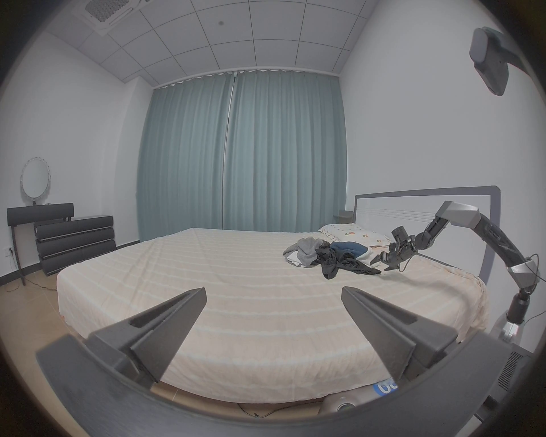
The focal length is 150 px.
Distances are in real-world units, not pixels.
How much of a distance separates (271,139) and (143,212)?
7.611 feet

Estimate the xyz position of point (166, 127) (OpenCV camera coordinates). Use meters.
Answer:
(-1.685, -1.457, 1.813)

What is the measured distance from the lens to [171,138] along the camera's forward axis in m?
1.834

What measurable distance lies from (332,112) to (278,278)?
2349 millimetres

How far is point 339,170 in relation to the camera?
6.257 feet

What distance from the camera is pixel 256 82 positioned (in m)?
1.758

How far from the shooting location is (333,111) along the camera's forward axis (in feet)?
5.906

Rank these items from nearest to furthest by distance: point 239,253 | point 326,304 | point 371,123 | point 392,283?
point 326,304, point 392,283, point 239,253, point 371,123

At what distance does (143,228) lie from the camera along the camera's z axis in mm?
1980

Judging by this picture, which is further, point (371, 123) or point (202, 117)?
point (202, 117)

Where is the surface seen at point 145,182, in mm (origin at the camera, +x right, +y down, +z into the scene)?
(-2054, -577, 1900)

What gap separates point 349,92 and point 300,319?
2.580 metres

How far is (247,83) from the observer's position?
1758 mm

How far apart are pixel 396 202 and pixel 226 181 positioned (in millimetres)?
1896

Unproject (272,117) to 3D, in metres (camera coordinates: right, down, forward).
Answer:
(0.010, -1.398, 1.821)

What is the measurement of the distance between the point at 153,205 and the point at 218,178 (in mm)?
1195

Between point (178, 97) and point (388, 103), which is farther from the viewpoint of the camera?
point (178, 97)

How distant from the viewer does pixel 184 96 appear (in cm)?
176.2

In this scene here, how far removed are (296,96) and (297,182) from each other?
4.403 ft

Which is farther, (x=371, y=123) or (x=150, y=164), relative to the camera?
(x=150, y=164)

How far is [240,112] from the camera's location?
1807 mm

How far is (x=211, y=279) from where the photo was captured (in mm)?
552

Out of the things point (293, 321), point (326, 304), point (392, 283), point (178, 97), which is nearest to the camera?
point (293, 321)
